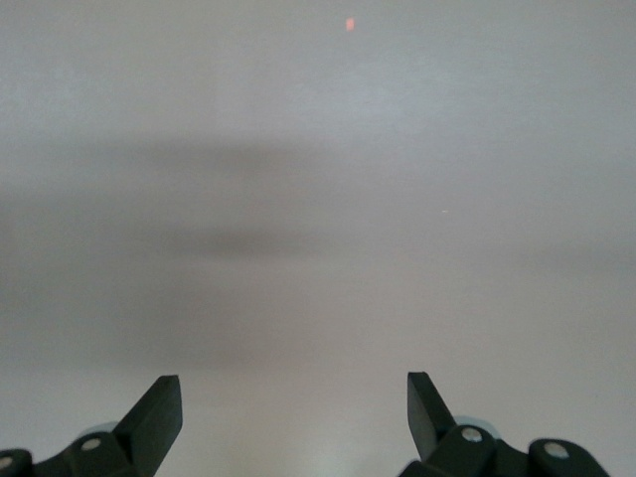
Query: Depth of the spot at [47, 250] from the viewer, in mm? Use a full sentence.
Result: The distance from the camera to the spot at [47, 250] is 459 mm.
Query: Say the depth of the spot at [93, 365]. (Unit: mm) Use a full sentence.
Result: Measured from the camera, the spot at [93, 365] is 503 mm away.
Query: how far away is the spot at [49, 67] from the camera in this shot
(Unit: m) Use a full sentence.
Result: Relative to the camera, the spot at [49, 67] sits at a depth of 0.402 m.
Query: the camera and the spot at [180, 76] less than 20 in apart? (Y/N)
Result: Y
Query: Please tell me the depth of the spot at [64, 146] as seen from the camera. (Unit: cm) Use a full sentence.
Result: Relative to the camera, the spot at [64, 146] sits at a depth of 42.5 cm.
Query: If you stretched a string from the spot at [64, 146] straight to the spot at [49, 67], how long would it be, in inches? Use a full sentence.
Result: Measured point to point, the spot at [64, 146] and the spot at [49, 67] are 3.2 in apart.
